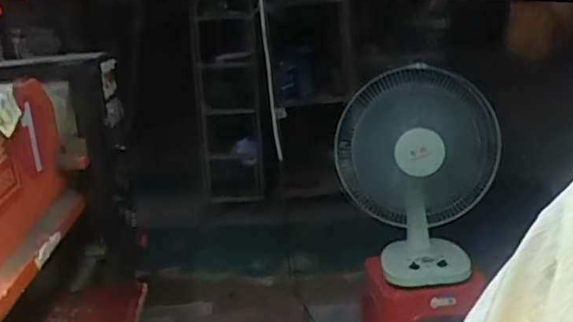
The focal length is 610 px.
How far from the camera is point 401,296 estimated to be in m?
1.554

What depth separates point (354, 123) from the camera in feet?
4.616

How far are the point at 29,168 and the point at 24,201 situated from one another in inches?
2.17

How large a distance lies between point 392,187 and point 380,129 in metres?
0.172

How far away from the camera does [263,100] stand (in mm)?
2457

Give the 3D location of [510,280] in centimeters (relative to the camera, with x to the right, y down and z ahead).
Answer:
(10.0, 5.3, 26.9)

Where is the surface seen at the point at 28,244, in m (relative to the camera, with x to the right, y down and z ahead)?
(-0.385, 0.125, 0.904)

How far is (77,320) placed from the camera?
930mm

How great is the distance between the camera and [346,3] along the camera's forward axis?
94.63 inches

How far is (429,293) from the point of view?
1.545 m

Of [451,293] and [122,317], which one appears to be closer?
[122,317]

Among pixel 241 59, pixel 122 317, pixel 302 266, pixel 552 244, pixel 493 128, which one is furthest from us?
pixel 302 266

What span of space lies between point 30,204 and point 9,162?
0.130 meters

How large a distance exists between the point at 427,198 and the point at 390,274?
23.4cm

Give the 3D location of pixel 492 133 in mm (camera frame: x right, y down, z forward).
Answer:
(495, -67, 1453)

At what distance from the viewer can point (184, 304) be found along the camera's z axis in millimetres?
2455

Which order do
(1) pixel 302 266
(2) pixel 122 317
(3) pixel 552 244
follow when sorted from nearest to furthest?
(3) pixel 552 244
(2) pixel 122 317
(1) pixel 302 266

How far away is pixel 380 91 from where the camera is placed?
1.403 m

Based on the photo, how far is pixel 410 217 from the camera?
5.294 feet

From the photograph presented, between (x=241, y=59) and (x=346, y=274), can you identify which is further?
(x=346, y=274)

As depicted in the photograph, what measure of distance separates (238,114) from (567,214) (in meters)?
2.621

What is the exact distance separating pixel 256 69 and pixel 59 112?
1260 mm

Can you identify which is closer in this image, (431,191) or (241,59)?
(431,191)
